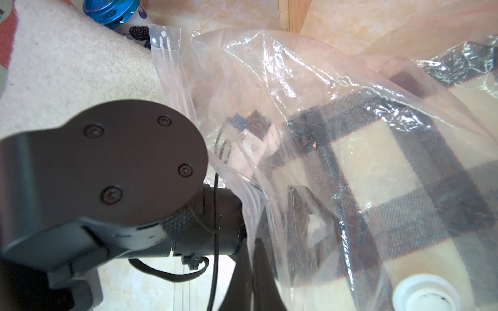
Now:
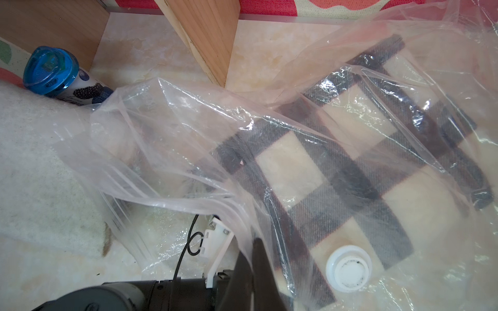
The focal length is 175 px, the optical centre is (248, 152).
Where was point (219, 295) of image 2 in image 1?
moved
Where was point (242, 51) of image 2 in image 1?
[321, 13]
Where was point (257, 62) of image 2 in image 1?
[338, 28]
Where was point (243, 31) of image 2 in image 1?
out of view
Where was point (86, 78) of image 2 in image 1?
[144, 15]
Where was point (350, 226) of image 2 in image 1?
[444, 249]
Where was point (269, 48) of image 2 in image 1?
[357, 13]
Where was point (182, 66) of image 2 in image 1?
[245, 21]
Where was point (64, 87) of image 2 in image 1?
[122, 22]
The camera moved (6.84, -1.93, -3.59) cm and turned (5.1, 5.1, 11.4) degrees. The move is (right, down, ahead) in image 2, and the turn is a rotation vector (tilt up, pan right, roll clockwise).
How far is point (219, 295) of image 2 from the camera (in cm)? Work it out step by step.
Match in image 1: it moved, so can't triangulate
Depth ≈ 15.7 cm
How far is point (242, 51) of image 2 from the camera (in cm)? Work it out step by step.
Match in image 1: (321, 13)
Lens distortion: small, but non-square pixels can throw off triangulation
Depth ≈ 37.8 cm
